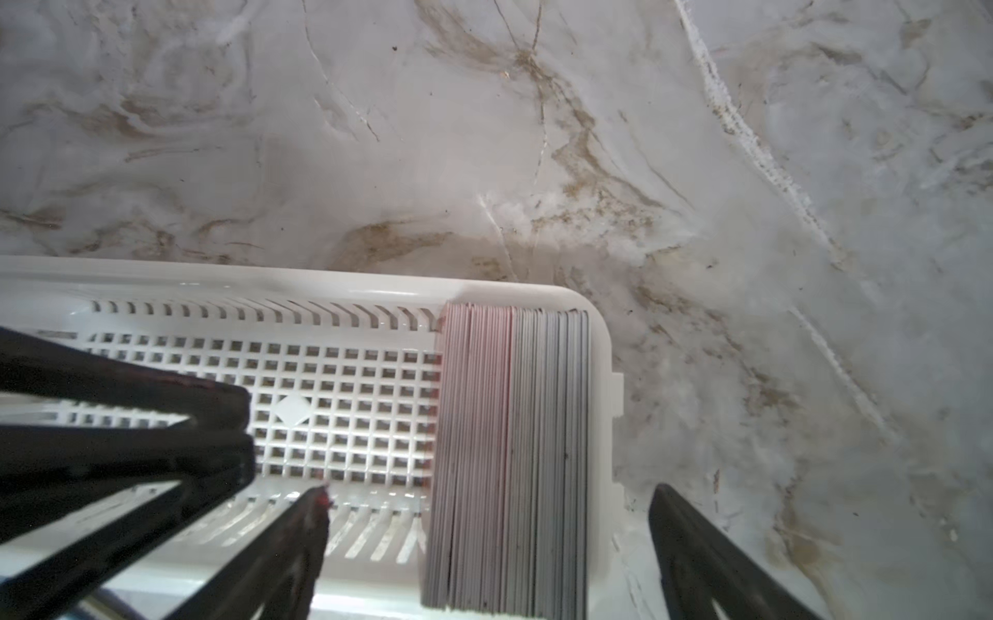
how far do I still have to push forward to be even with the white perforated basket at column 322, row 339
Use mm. 81
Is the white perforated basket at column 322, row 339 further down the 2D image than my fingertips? no
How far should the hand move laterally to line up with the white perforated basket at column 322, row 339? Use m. left: 0.082
